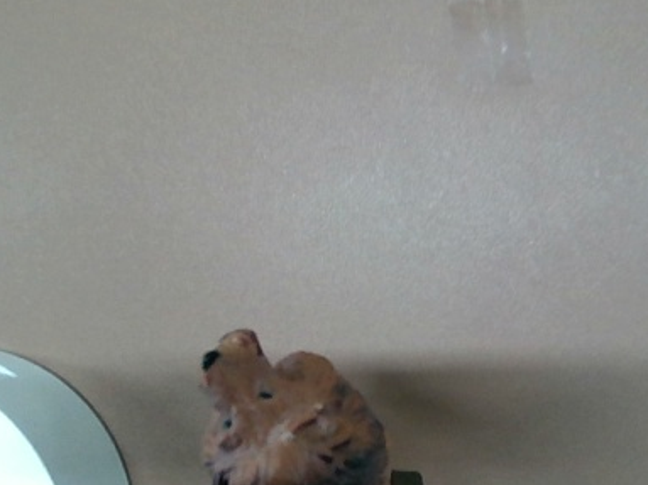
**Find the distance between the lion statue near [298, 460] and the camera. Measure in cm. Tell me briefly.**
About 12.1 cm.

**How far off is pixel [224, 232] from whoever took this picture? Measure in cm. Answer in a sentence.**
Its depth is about 21.2 cm.

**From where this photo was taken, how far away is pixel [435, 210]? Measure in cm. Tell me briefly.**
20.2 cm or so.

